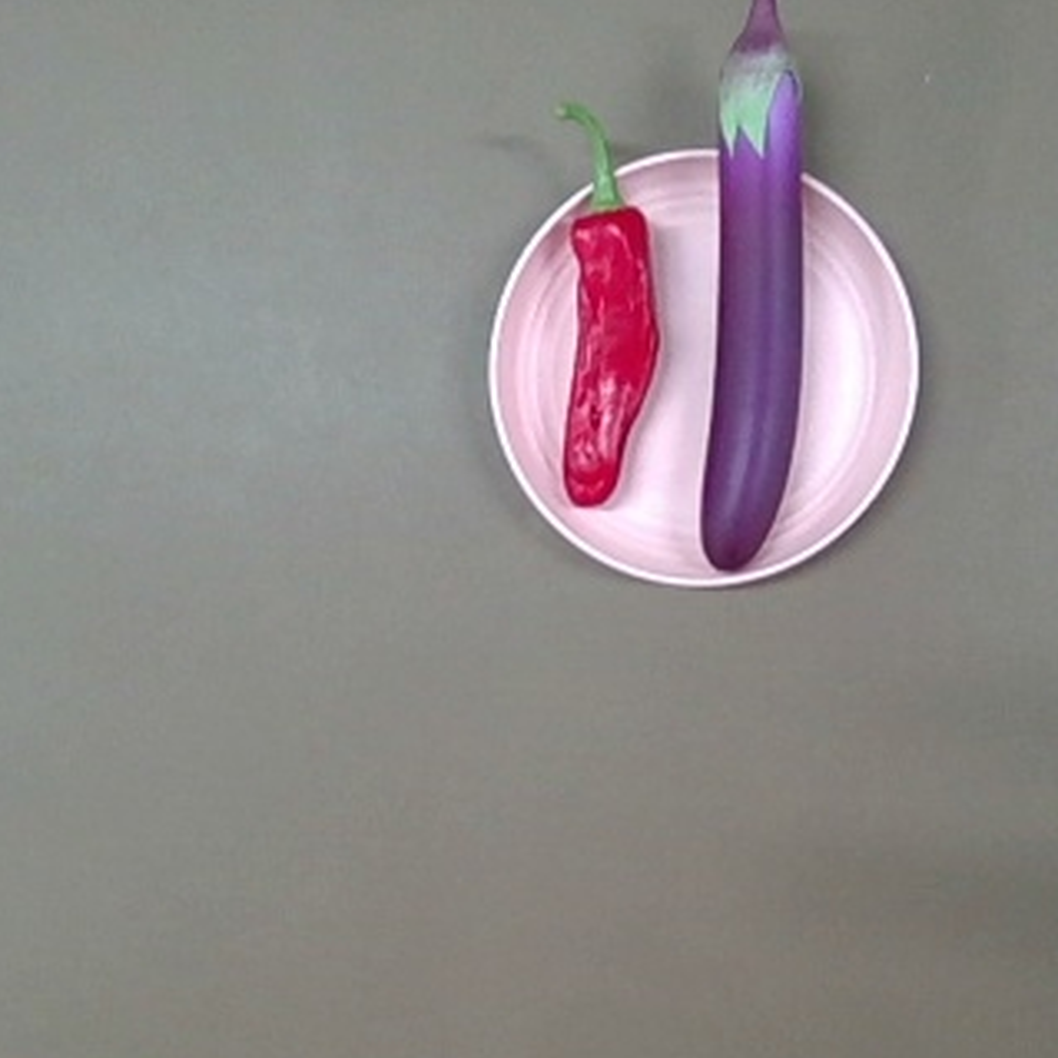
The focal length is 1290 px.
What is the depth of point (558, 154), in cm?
61.3
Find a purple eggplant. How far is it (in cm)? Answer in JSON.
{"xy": [761, 87], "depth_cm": 53.9}
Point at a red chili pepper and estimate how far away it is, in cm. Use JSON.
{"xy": [611, 247], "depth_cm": 57.4}
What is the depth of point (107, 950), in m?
0.677
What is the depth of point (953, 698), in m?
0.634
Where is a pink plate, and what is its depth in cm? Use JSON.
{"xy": [863, 339], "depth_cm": 60.5}
